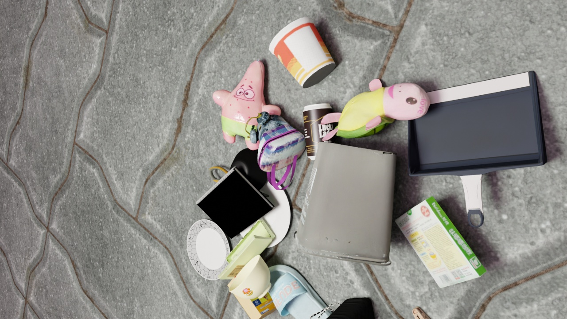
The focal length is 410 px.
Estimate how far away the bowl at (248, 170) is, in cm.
109.9
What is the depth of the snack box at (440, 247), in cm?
82.4
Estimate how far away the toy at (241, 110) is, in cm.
108.6
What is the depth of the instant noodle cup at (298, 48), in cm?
96.2
